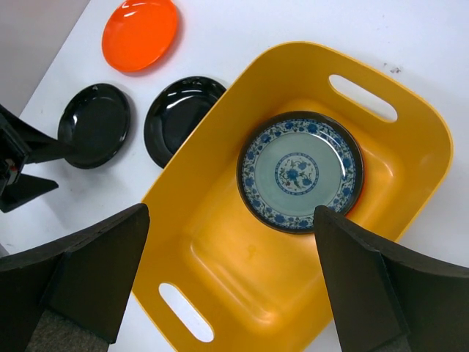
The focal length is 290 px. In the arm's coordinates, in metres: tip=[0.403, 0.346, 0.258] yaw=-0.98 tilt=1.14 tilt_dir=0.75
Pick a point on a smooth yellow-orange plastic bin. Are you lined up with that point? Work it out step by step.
Smooth yellow-orange plastic bin: pixel (248, 275)
Going straight down, the gripper lands at: (291, 230)
Gap right in the image ≈ -0.061 m
Gap up in the image ≈ -0.055 m
Image right, in the arm's axes = (cos(yaw), sin(yaw)) = (cos(-0.98), sin(-0.98)) = (0.557, -0.830)
Image up, in the arm's axes = (-sin(yaw), cos(yaw)) = (0.830, 0.557)
Move = gap right × image right + gap up × image up = -0.061 × (0.557, -0.830) + (-0.055) × (0.830, 0.557) = (-0.080, 0.020) m
New position = tip + move = (0.403, 0.346) + (-0.080, 0.020) = (0.323, 0.366) m
Distance to move = √((-0.080)² + 0.020²) = 0.082 m
Lined up (within 0.02 m)? 0.082 ≥ 0.02, so no
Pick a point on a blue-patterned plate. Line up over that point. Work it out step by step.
Blue-patterned plate: pixel (300, 163)
Going straight down, the gripper lands at: (291, 230)
Gap right in the image ≈ 0.013 m
Gap up in the image ≈ 0.083 m
Image right, in the arm's axes = (cos(yaw), sin(yaw)) = (cos(-0.98), sin(-0.98)) = (0.557, -0.830)
Image up, in the arm's axes = (-sin(yaw), cos(yaw)) = (0.830, 0.557)
Move = gap right × image right + gap up × image up = 0.013 × (0.557, -0.830) + 0.083 × (0.830, 0.557) = (0.076, 0.035) m
New position = tip + move = (0.403, 0.346) + (0.076, 0.035) = (0.479, 0.381) m
Distance to move = √(0.076² + 0.035²) = 0.084 m
Already lined up (within 0.02 m)? 0.084 ≥ 0.02, so no
